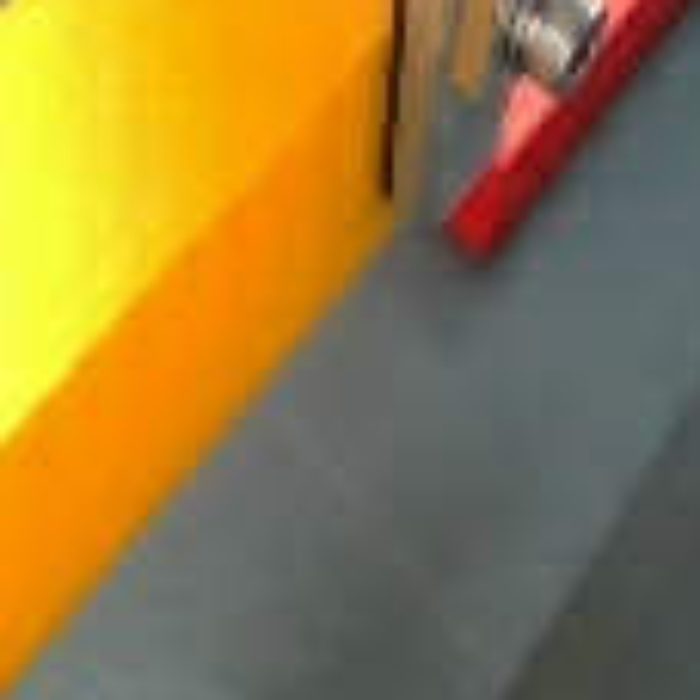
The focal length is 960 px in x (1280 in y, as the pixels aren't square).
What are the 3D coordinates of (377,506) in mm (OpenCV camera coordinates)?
(10, 43, 364)

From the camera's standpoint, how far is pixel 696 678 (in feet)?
0.96

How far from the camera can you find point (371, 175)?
0.466 feet

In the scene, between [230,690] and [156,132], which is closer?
[156,132]

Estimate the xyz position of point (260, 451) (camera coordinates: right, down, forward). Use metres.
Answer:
(-0.035, 0.029, 0.368)

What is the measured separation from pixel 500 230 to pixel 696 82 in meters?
0.13

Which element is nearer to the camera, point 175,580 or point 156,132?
point 156,132

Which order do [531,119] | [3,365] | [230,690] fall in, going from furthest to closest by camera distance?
1. [531,119]
2. [230,690]
3. [3,365]

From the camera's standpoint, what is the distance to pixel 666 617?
315 millimetres

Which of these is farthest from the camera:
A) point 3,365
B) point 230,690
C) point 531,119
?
point 531,119

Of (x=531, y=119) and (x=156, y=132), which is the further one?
(x=531, y=119)

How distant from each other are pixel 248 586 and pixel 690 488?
0.519ft

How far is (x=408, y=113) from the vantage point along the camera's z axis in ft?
0.43

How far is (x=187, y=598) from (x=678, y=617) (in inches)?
6.47

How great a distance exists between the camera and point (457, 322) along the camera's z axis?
39.7 centimetres

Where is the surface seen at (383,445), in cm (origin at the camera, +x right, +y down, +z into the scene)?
(1.2, 2.7, 37.4)

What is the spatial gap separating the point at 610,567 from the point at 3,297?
279 millimetres

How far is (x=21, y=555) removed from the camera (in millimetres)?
111

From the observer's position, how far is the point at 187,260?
0.11 meters

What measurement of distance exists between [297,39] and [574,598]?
25.2 centimetres

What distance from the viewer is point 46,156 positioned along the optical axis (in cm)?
11.3

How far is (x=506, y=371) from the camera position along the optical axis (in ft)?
1.28

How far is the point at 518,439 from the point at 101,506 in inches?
10.83
